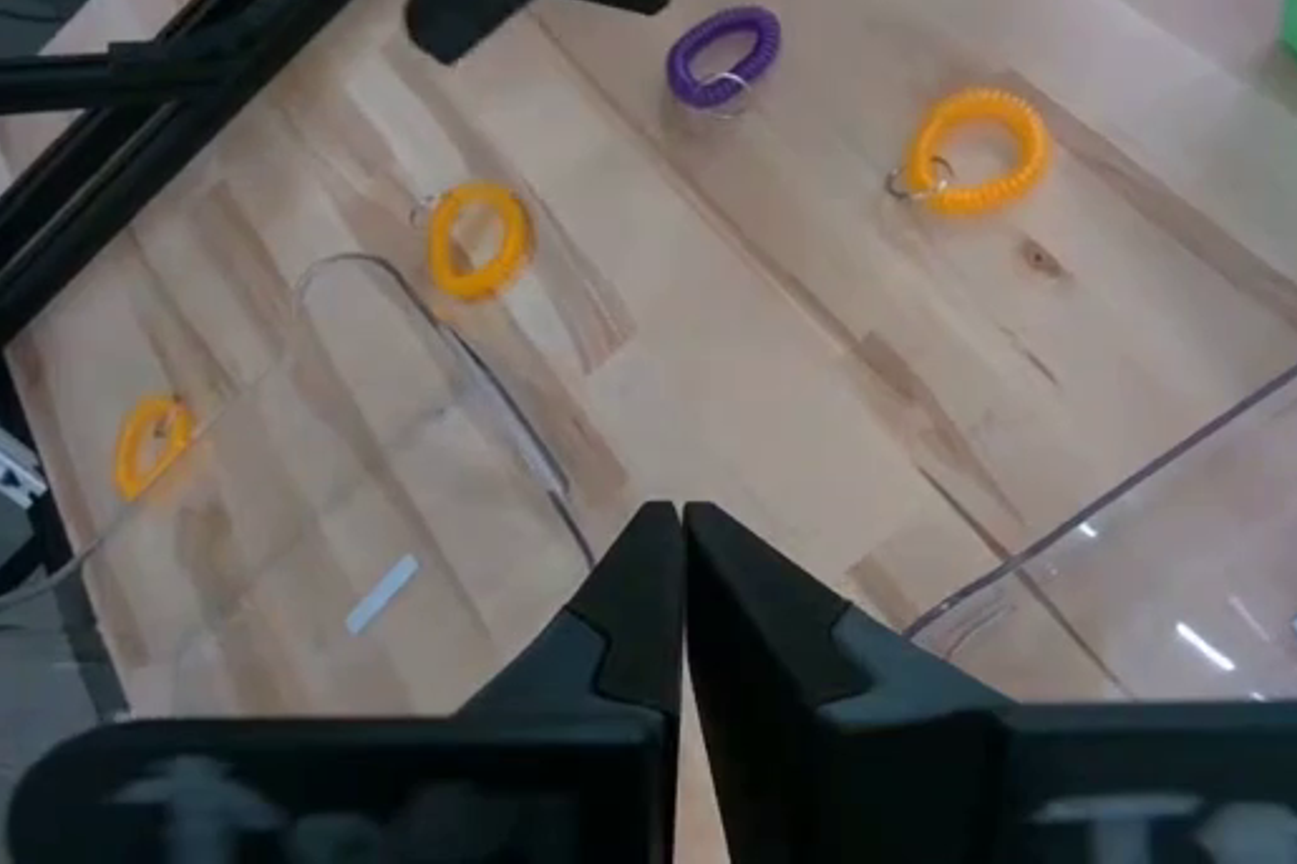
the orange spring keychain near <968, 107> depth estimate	0.321 m
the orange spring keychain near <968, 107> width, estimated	0.049 m
